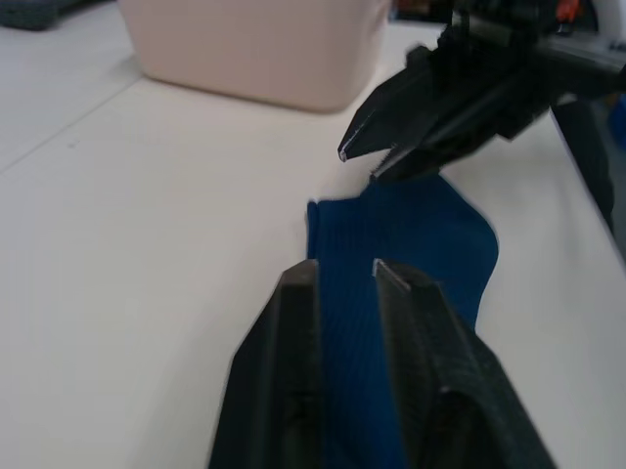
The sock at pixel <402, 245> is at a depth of 7.4 inches.
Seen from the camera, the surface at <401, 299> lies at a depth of 3.0 inches.
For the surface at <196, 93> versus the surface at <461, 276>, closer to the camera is the surface at <461, 276>.
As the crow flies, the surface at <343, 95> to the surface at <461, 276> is 8.3 inches.
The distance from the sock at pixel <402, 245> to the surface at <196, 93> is 11.0 inches.
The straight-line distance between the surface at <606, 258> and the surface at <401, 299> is 8.0 inches.
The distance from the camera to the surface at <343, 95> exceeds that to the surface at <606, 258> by 4.6 inches.
